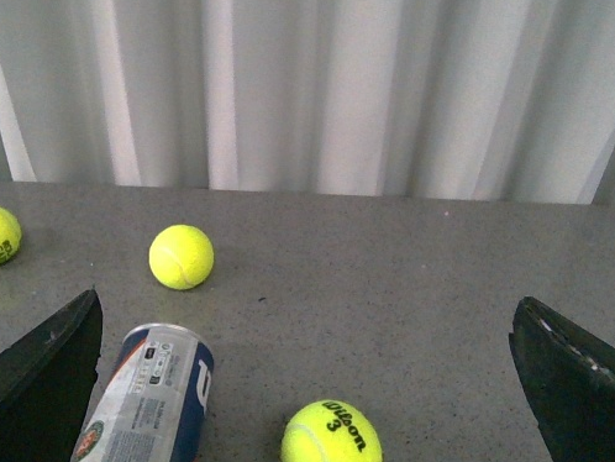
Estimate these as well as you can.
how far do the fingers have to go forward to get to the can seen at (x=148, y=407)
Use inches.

The can seen at (x=148, y=407): 5.5 inches.

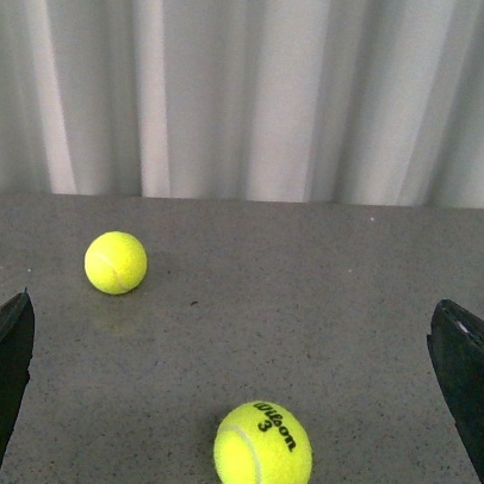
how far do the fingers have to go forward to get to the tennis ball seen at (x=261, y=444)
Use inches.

The tennis ball seen at (x=261, y=444): 4.5 inches.

